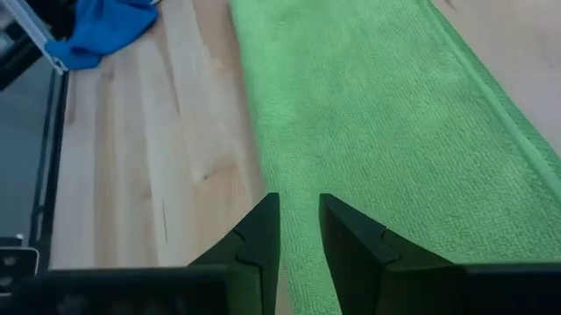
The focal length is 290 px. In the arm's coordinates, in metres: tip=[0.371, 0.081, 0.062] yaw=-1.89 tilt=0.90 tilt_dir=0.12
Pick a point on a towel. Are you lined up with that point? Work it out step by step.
Towel: pixel (114, 21)
Going straight down, the gripper lands at: (355, 234)
Gap right in the image ~ -0.290 m
Gap up in the image ~ 0.302 m
Image right, in the arm's axes = (cos(yaw), sin(yaw)) = (cos(-1.89), sin(-1.89)) = (-0.314, -0.949)
Image up, in the arm's axes = (-sin(yaw), cos(yaw)) = (0.949, -0.314)
Move = gap right * image right + gap up * image up = -0.290 * (-0.314, -0.949) + 0.302 * (0.949, -0.314) = (0.378, 0.180) m
Goal = tip + move = (0.371, 0.081) + (0.378, 0.180) = (0.749, 0.261) m
Distance to move = sqrt(0.378**2 + 0.180**2) = 0.419 m
Lined up (within 0.02 m)? 0.419 >= 0.02, so no
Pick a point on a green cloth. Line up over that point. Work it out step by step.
Green cloth: pixel (394, 130)
Going straight down, the gripper lands at: (355, 234)
Gap right in the image ~ 0.031 m
Gap up in the image ~ 0.062 m
Image right, in the arm's axes = (cos(yaw), sin(yaw)) = (cos(-1.89), sin(-1.89)) = (-0.314, -0.949)
Image up, in the arm's axes = (-sin(yaw), cos(yaw)) = (0.949, -0.314)
Move = gap right * image right + gap up * image up = 0.031 * (-0.314, -0.949) + 0.062 * (0.949, -0.314) = (0.049, -0.049) m
Goal = tip + move = (0.371, 0.081) + (0.049, -0.049) = (0.420, 0.032) m
Distance to move = sqrt(0.049**2 + (-0.049)**2) = 0.069 m
Lined up already (within 0.02 m)? 0.069 >= 0.02, so no
